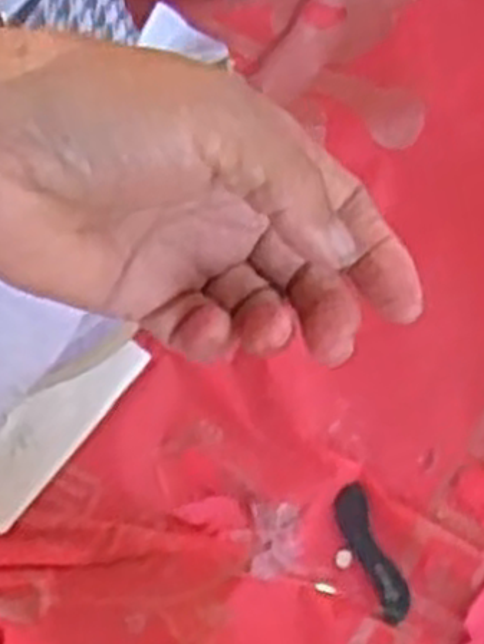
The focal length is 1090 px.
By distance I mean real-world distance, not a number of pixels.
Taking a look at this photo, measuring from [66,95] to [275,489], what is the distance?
0.464m

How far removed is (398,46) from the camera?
765 millimetres

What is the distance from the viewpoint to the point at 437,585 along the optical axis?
0.651m

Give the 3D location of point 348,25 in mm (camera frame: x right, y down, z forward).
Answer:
(77, -217, 783)

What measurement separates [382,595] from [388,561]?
0.020 m

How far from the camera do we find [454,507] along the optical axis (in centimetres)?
66.6

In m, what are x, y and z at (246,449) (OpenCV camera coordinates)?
(0.004, 0.079, 0.689)

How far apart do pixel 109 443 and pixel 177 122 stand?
46.9 cm

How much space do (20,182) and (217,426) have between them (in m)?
0.452

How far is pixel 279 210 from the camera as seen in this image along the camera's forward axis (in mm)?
265

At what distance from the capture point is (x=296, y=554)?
66.6 cm

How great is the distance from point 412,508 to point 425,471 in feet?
0.080

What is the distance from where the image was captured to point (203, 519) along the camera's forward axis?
2.207 ft

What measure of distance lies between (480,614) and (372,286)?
1.325ft

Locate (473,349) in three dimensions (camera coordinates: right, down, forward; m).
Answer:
(0.149, 0.018, 0.695)

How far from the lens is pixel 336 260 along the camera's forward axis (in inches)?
10.91

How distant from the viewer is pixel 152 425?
2.294 feet

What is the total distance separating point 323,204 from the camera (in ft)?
0.888
